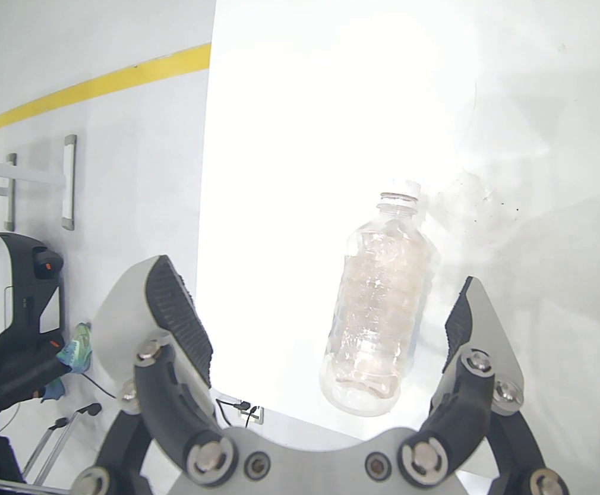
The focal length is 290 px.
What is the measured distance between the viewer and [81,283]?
1.442 m

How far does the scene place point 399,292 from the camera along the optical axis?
203mm

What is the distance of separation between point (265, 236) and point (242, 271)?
0.160 feet

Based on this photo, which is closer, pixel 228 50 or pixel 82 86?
pixel 228 50

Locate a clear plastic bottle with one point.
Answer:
[375, 300]

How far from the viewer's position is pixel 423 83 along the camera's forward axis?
0.243 meters

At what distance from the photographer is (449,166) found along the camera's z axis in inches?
9.18

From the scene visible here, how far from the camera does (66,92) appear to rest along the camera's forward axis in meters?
1.539

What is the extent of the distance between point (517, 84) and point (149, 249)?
4.340 feet

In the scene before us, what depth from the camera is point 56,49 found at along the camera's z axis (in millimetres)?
1608

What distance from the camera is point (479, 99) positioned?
0.734 ft

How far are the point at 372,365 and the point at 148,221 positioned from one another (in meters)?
1.275

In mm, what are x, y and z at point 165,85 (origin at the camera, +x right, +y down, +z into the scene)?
(-563, -678, 1237)

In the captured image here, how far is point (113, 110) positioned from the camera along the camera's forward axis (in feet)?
4.492

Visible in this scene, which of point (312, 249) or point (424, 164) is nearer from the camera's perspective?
point (424, 164)

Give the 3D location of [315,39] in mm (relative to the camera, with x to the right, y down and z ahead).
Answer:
(15, -206, 286)

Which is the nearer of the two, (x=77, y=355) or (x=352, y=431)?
(x=352, y=431)

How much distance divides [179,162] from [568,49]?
4.017ft
